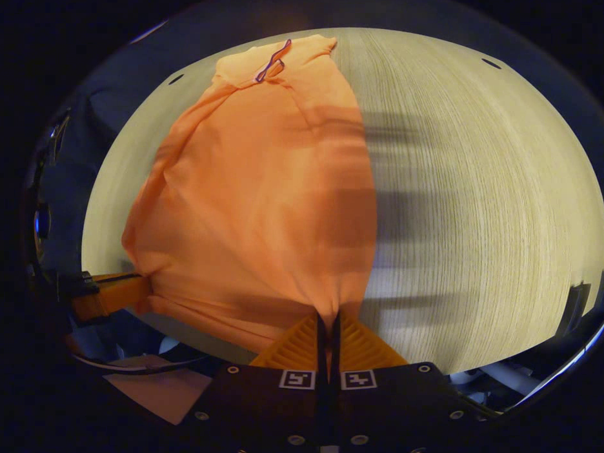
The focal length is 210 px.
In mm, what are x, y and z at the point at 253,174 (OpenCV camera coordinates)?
(-41, -49, 164)

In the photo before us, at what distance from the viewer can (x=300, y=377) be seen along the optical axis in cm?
6.2

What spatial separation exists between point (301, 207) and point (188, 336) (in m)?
0.188

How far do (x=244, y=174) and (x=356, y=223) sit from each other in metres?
0.103

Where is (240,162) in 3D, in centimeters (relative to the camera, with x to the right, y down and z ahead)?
(-5.6, -6.4, 17.0)

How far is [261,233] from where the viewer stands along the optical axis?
14.8 cm

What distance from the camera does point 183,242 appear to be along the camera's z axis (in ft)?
0.564

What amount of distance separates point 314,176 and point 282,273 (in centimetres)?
8.1

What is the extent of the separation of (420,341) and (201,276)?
183 mm

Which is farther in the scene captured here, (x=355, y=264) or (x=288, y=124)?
(x=288, y=124)

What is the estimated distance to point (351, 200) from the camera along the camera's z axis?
0.453 feet

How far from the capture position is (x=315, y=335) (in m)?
0.107

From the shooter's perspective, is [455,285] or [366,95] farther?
[366,95]

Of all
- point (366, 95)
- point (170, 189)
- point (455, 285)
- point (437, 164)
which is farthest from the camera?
point (170, 189)

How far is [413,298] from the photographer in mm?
115

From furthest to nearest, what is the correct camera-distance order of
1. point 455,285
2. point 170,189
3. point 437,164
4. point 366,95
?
1. point 170,189
2. point 366,95
3. point 437,164
4. point 455,285

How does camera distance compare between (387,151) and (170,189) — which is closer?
(387,151)

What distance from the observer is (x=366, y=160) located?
5.61 inches

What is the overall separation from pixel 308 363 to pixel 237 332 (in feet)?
0.291

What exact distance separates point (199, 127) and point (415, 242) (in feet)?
0.831

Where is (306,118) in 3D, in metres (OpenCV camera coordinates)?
(0.002, -0.109, 0.162)

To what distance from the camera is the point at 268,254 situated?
0.144 metres

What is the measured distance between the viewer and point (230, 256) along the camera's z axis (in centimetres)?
15.6
